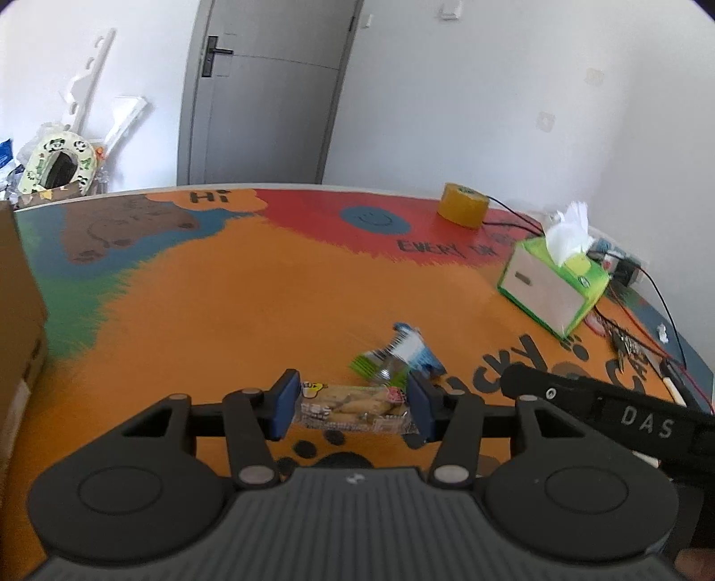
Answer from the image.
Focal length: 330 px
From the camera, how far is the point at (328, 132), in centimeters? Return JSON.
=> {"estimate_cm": 175.1}
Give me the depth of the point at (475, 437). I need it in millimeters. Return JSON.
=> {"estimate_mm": 74}
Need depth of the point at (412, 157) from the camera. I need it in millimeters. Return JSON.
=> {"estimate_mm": 1182}
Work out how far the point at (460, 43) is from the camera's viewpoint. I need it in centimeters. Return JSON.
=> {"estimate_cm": 85.0}
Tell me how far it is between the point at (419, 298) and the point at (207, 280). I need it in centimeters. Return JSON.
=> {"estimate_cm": 18.0}
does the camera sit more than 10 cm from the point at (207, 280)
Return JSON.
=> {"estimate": true}
